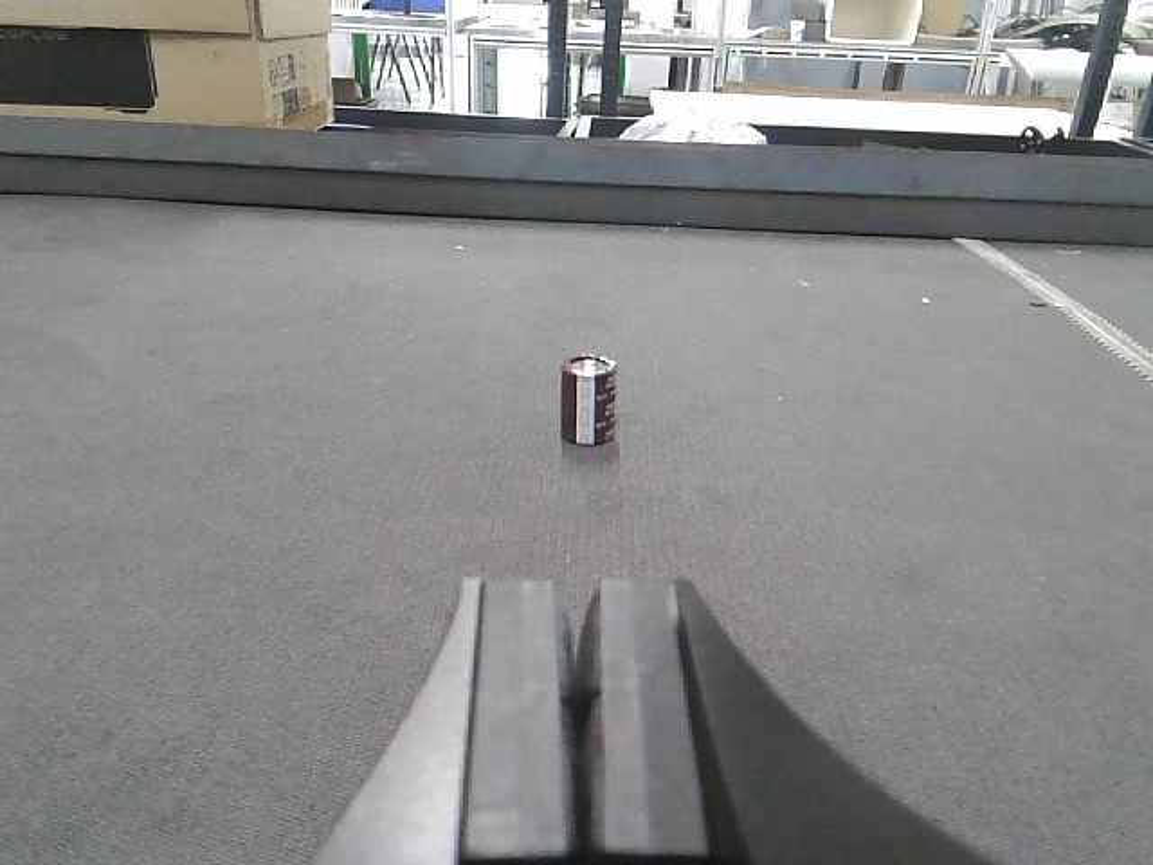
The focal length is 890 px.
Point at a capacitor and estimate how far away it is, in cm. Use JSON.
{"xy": [590, 400], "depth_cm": 47.2}
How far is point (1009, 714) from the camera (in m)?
0.314
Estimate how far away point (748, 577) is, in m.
0.380
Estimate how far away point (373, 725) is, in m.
0.298
